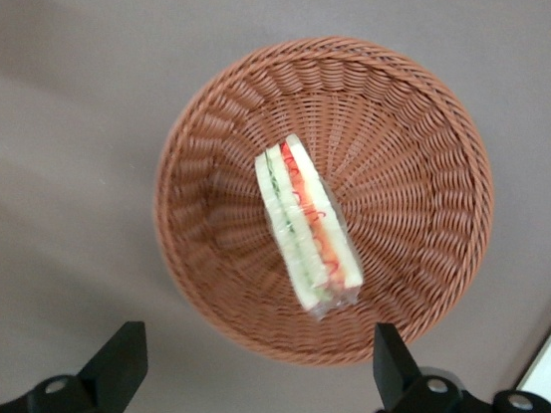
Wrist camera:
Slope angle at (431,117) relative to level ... 64°
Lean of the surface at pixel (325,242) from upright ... 48°
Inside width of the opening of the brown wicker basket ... 0.27 m
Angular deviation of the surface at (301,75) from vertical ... 28°
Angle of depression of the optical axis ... 77°
